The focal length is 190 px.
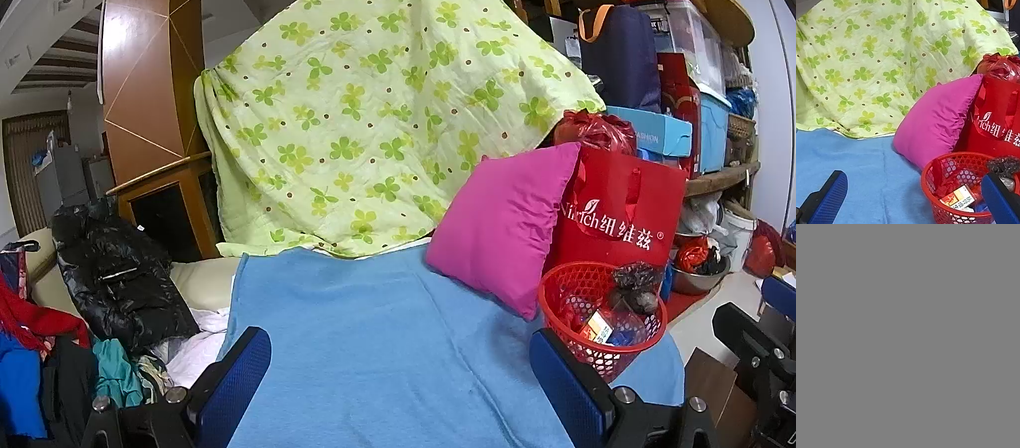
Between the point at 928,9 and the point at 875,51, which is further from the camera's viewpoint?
the point at 875,51

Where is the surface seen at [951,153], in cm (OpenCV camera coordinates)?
(12.4, 11.8, 52.4)

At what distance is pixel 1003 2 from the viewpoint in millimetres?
1281

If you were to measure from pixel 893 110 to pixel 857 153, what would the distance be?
0.440 m

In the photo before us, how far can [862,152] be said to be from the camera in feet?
2.790

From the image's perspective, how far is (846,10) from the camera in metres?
1.180

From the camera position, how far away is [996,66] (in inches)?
24.42

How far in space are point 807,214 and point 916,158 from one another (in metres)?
0.606

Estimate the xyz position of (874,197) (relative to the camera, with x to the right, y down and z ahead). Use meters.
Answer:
(-0.107, 0.269, 0.555)

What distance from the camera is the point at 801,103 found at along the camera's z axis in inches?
48.94

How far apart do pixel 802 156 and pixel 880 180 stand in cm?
45.2

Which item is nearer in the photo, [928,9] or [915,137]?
[915,137]

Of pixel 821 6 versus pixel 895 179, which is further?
pixel 821 6

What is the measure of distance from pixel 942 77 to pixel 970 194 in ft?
2.245

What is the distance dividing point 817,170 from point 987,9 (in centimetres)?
163.7

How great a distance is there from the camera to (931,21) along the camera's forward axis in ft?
3.145

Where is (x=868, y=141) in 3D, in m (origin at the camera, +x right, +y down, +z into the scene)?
(-0.211, 0.156, 0.994)

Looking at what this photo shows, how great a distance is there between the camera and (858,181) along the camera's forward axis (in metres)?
0.647

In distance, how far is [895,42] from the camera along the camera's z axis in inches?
48.99

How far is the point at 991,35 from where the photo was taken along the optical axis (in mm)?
794

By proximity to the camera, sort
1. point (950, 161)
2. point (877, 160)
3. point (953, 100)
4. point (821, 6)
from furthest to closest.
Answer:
point (821, 6)
point (877, 160)
point (953, 100)
point (950, 161)

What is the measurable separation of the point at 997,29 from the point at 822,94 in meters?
1.072

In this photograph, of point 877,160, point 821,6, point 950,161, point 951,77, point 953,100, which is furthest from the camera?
point 821,6
